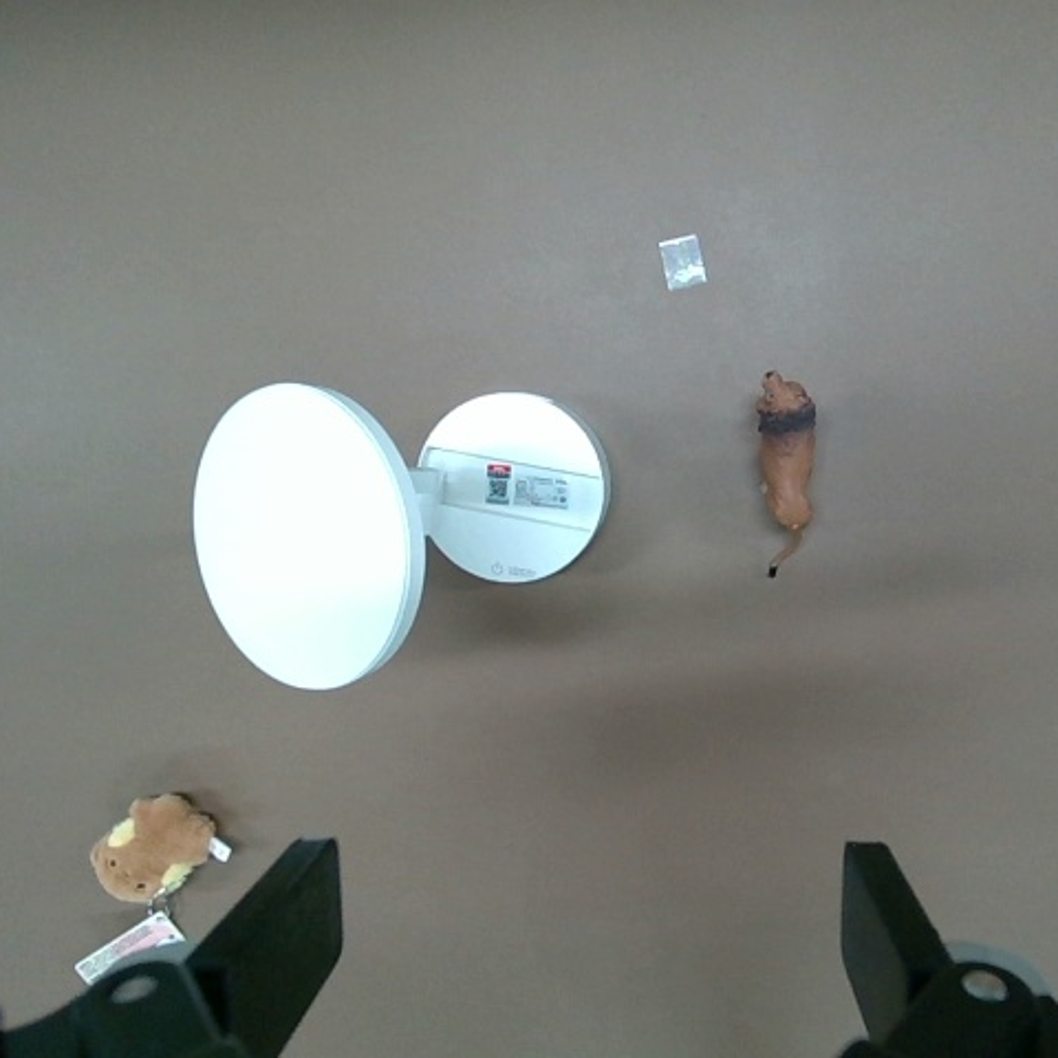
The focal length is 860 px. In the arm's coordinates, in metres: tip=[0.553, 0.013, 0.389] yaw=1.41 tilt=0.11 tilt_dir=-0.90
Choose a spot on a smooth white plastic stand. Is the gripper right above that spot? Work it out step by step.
Smooth white plastic stand: at (316, 519)
Going straight down, the gripper lands at: (679, 528)
Gap right in the image ~ -0.124 m
Gap up in the image ~ 0.045 m
Image right, in the arm's axes = (cos(yaw), sin(yaw)) = (cos(1.41), sin(1.41)) = (0.160, 0.987)
Image up, in the arm's axes = (-sin(yaw), cos(yaw)) = (-0.987, 0.160)
Move = gap right * image right + gap up * image up = -0.124 * (0.160, 0.987) + 0.045 * (-0.987, 0.160) = (-0.064, -0.115) m
Goal = tip + move = (0.553, 0.013) + (-0.064, -0.115) = (0.489, -0.102) m
Length of the move = sqrt((-0.064)**2 + (-0.115)**2) = 0.132 m
Lined up (within 0.02 m)? 0.132 >= 0.02, so no
